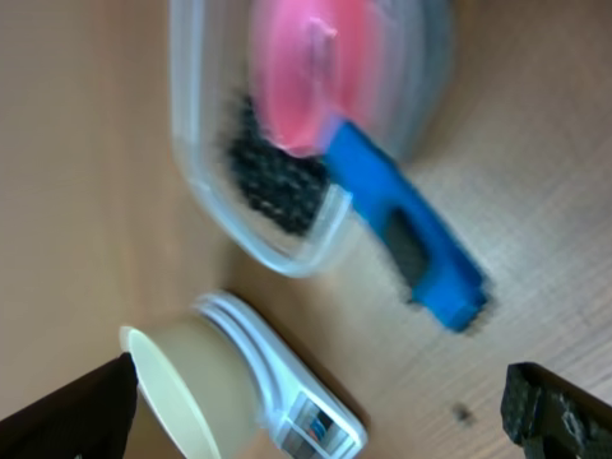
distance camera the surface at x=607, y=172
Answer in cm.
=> 15.8 cm
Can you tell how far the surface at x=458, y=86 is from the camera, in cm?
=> 18.9 cm
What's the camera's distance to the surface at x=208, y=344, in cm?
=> 37.4 cm
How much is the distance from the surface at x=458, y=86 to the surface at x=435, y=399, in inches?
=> 8.2 in
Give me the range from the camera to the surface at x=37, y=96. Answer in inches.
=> 18.2 in
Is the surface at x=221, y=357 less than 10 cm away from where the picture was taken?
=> No
